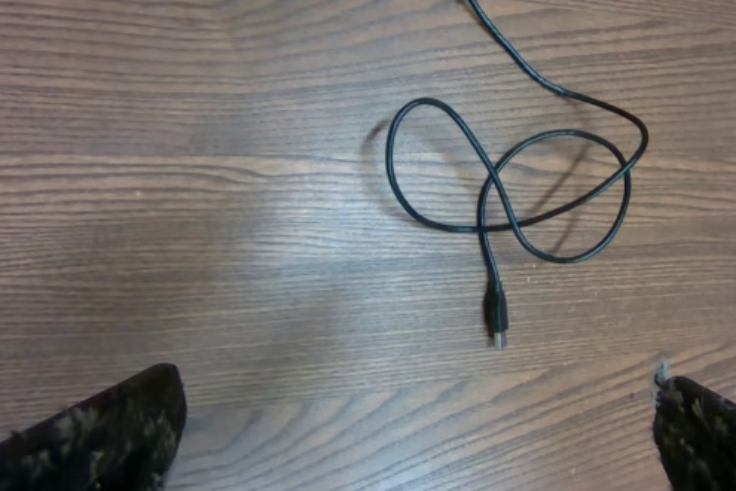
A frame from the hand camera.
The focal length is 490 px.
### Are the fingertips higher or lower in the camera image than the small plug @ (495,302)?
Lower.

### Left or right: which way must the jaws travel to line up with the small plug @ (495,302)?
Right.

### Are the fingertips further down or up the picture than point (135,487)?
Up.

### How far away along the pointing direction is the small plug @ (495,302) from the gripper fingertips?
8.7 inches.

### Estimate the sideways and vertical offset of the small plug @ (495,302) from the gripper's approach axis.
2.0 inches to the right, 5.3 inches down.

